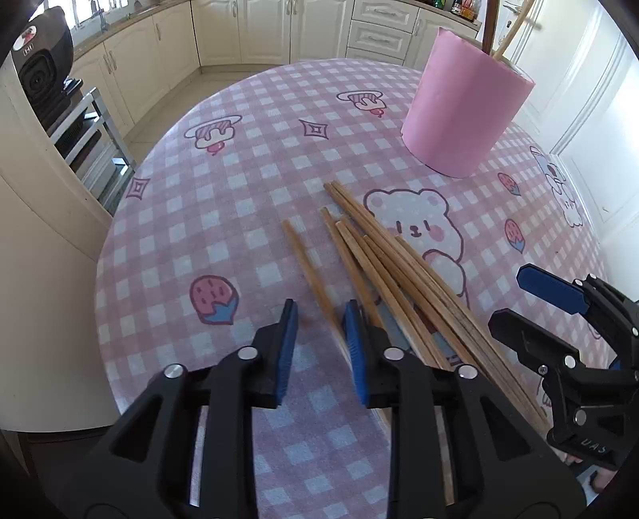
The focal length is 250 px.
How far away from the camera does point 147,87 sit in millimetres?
1038

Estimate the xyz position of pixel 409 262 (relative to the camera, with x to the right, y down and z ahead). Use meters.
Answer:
(0.051, 0.009, 0.136)

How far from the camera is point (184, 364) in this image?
0.342 feet

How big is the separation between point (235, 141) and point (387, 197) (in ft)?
0.411

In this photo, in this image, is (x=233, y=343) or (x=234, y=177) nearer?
(x=233, y=343)

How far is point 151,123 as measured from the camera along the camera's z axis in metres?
1.200

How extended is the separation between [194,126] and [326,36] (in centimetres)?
166.9

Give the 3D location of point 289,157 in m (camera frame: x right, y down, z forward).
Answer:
(-0.023, -0.065, 0.172)

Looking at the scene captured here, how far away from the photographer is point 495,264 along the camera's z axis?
0.147 metres

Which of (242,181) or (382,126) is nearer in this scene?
(242,181)

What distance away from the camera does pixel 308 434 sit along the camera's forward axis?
0.313ft

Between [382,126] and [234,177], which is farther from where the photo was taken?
[382,126]

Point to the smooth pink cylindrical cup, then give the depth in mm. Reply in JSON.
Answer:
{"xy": [463, 104], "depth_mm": 124}

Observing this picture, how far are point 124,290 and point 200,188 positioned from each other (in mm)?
87

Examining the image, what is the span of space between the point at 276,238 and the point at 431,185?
0.122 m

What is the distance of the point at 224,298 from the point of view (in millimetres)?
123

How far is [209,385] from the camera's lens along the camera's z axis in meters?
0.063

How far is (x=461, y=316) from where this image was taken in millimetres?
123

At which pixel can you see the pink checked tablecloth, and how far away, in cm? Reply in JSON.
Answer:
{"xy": [224, 168], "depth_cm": 16.3}
